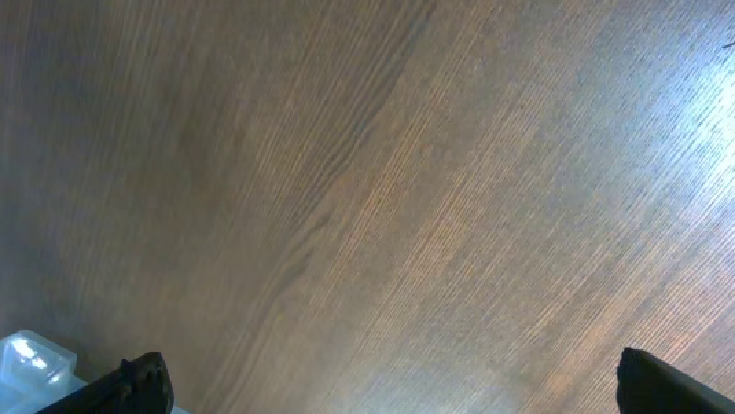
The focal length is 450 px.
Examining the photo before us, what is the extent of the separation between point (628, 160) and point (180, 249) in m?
0.356

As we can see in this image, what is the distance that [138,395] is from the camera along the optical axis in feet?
0.283

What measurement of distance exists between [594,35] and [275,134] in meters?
0.227

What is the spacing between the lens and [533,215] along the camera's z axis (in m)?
0.317

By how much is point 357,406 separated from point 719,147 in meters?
0.345

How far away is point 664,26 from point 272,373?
0.403 meters

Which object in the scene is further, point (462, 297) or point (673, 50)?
point (462, 297)

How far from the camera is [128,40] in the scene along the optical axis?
1.117 feet

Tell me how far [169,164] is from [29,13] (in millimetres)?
152

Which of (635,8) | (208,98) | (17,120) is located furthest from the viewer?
(17,120)

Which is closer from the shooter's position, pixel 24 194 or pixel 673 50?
pixel 673 50

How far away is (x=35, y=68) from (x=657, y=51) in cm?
45.6

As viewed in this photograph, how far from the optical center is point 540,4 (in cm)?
27.7

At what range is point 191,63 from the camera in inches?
13.22

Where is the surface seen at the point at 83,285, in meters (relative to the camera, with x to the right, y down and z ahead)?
(-0.266, 0.074, 0.423)

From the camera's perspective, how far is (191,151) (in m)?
0.357

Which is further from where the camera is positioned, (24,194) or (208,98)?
(24,194)

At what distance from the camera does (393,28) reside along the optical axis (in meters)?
0.299

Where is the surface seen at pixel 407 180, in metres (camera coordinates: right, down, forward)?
(0.030, -0.019, 0.329)

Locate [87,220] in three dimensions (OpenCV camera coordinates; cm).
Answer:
(-24.7, 1.2, 39.9)

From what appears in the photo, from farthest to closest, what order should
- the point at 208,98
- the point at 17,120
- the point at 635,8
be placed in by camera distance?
the point at 17,120 → the point at 208,98 → the point at 635,8

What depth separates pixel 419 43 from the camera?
0.299m

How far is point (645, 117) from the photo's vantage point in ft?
0.930
